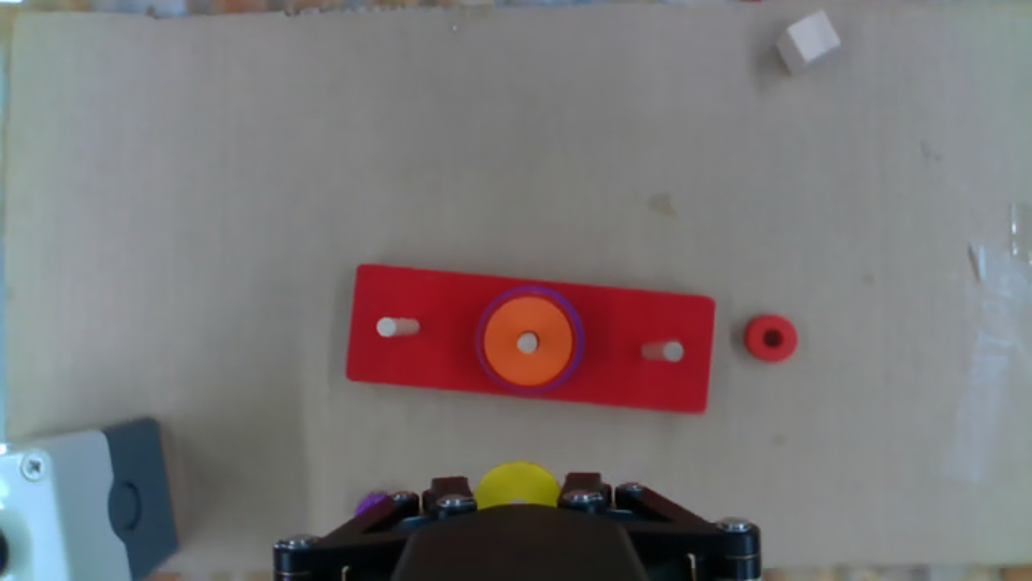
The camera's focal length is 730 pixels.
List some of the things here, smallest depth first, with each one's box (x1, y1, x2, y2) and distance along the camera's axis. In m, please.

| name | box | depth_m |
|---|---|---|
| white and gray box | [0, 418, 177, 581] | 0.310 |
| orange ring | [482, 295, 574, 387] | 0.335 |
| red peg board | [347, 265, 716, 413] | 0.357 |
| small red ring | [745, 315, 798, 363] | 0.365 |

